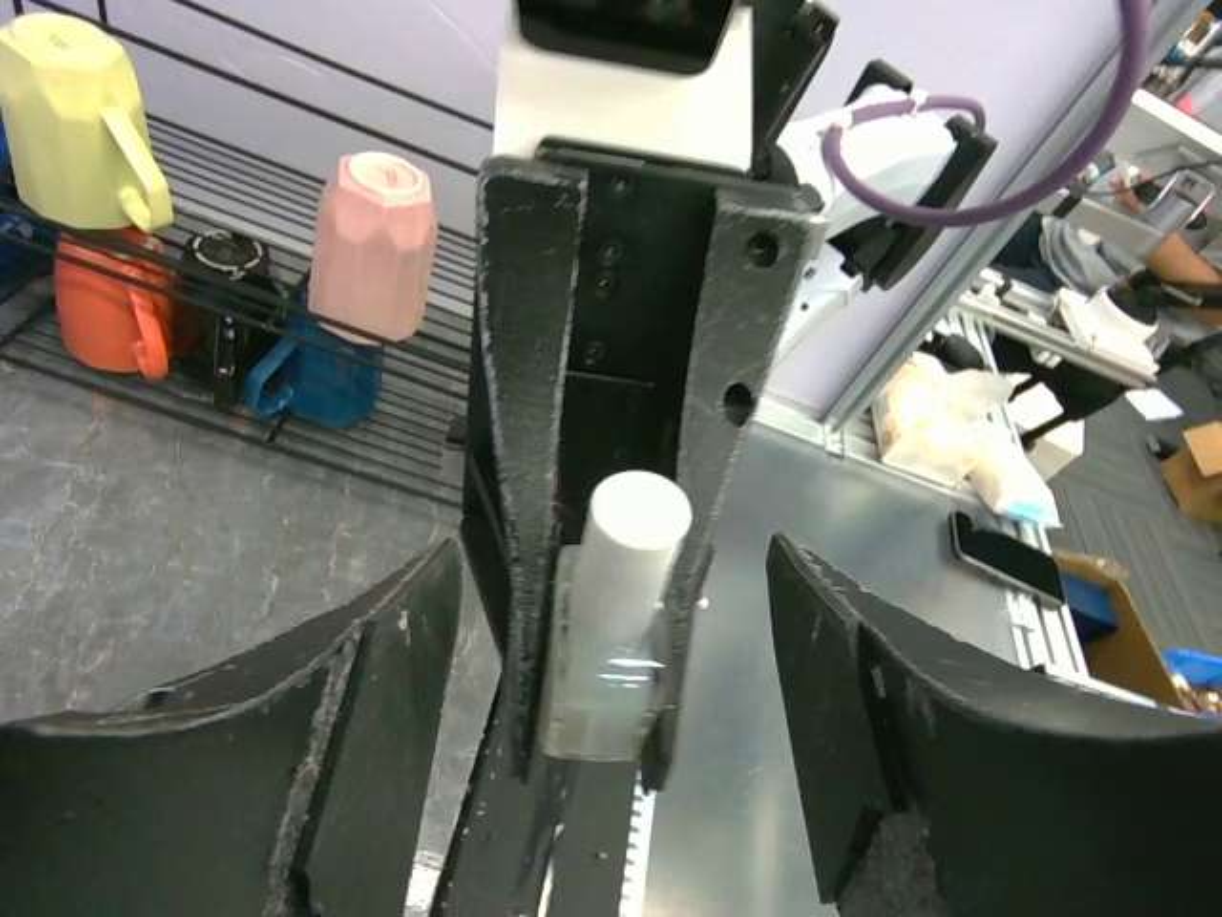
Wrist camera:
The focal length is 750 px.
Prompt: What's the physical length of the pink cup in mm?
Response: 115mm

Prompt: I'm curious how wide the pink cup is. Use mm.
Response: 76mm

Prompt: Please tell me the depth of the yellow mug as seen from the camera. Use mm.
Response: 482mm

